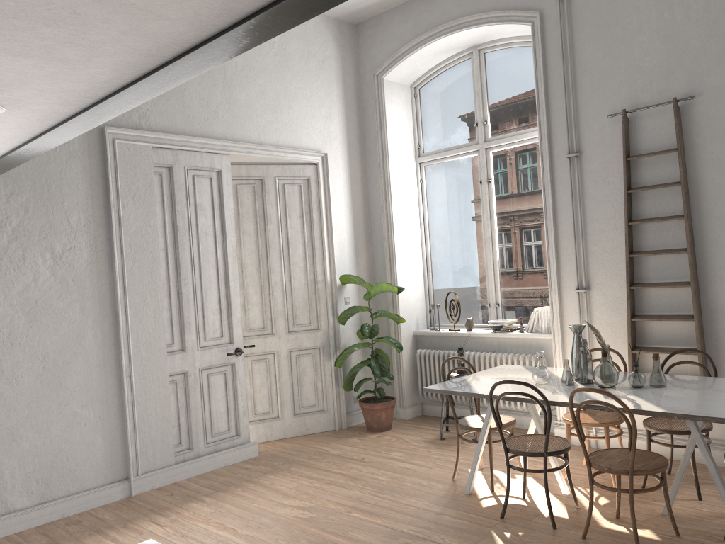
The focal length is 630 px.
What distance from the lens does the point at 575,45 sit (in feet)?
17.5

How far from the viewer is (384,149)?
22.6ft

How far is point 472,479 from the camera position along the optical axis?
4.46m

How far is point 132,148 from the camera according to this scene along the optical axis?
5136mm

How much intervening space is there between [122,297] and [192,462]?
153cm

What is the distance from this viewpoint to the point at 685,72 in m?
4.75

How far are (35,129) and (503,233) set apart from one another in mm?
4583

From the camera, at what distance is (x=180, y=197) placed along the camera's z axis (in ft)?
17.9

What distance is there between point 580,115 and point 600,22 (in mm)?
754

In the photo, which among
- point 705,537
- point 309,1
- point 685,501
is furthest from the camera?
point 685,501

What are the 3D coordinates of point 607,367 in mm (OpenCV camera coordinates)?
(1581, 583, 4046)

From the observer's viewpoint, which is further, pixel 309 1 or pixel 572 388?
pixel 572 388

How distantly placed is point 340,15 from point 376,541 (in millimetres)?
5384

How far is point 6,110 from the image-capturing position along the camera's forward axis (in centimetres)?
277

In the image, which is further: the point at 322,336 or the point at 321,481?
the point at 322,336

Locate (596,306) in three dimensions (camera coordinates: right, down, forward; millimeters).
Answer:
(1986, 245, 5328)

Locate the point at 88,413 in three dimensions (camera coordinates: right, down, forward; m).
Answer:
(-2.09, 1.04, 4.79)

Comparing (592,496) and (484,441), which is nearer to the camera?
(592,496)

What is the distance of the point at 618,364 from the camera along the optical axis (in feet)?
17.1

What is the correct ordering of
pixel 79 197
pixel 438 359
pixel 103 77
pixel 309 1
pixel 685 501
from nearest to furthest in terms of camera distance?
pixel 309 1 < pixel 103 77 < pixel 685 501 < pixel 79 197 < pixel 438 359

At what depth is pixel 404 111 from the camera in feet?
23.2

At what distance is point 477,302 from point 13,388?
440 cm

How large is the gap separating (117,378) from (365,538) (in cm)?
238
